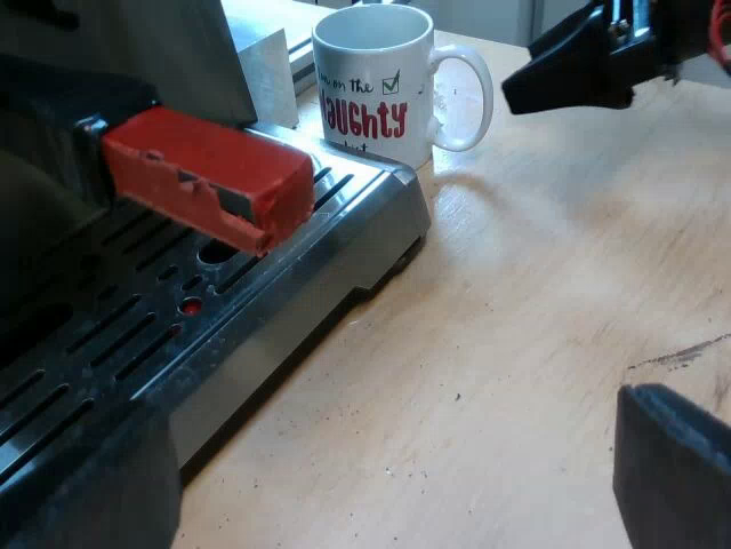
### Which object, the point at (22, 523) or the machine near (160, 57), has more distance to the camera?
The machine near (160, 57).

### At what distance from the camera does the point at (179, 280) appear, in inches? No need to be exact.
Around 13 in.

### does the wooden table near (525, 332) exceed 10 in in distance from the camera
Yes.

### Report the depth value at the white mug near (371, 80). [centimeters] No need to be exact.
Around 44 cm.

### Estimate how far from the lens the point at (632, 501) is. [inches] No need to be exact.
Around 4 in.

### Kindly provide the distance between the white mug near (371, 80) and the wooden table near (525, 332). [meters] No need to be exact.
Around 0.19 m.

